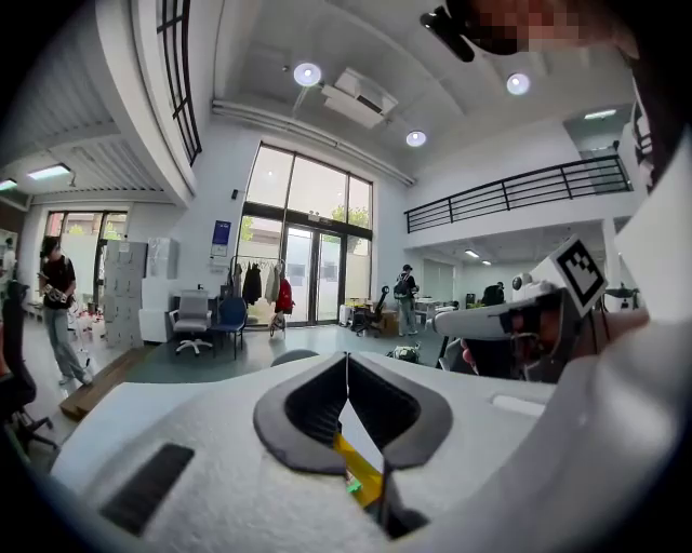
1. Pixel x=408, y=324 and pixel x=200, y=255: which one is nearer to the camera?
A) pixel x=408, y=324 B) pixel x=200, y=255
B)
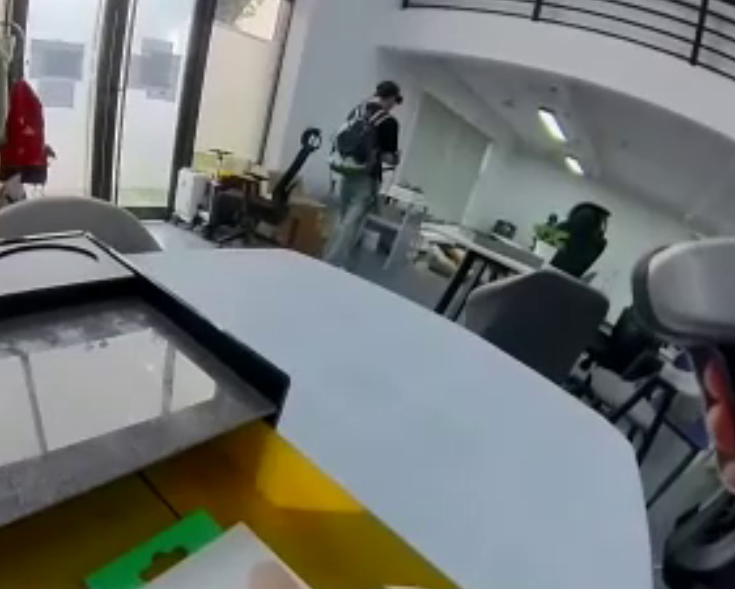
2. Pixel x=474, y=192 and pixel x=540, y=333: which one is nearer to the camera?
A) pixel x=540, y=333 B) pixel x=474, y=192
A)
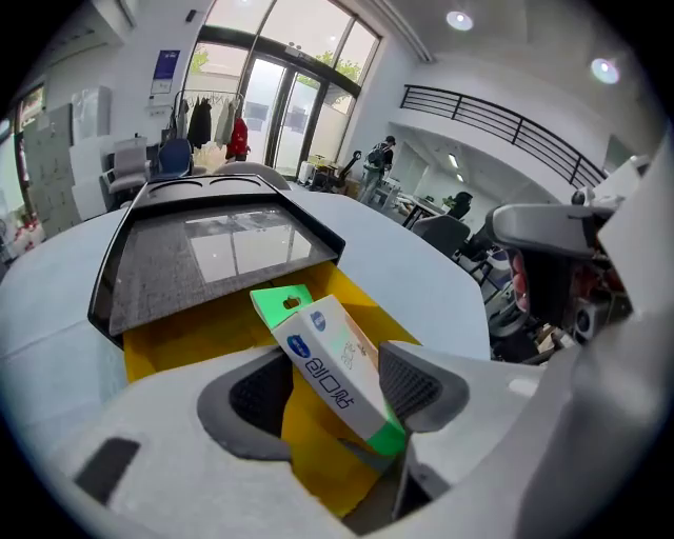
3. Pixel x=231, y=180 and pixel x=418, y=141: which one is nearer to the camera?
A) pixel x=418, y=141 B) pixel x=231, y=180
B)
